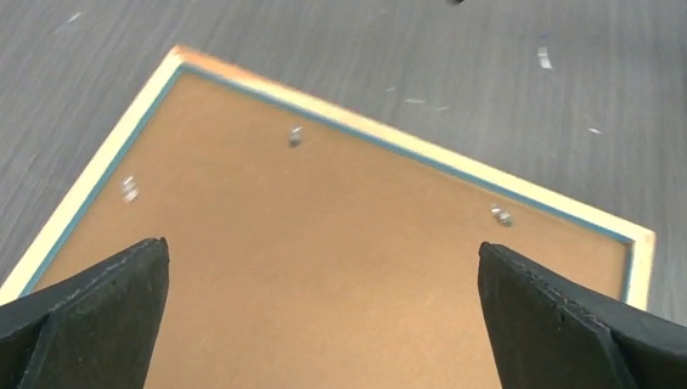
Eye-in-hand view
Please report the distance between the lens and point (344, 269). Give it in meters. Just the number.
0.398
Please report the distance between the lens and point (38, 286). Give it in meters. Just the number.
0.372
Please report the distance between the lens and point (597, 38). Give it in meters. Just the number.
0.544
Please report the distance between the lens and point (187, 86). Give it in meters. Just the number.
0.455
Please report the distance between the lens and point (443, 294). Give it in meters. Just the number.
0.398
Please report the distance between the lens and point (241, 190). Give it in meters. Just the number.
0.417
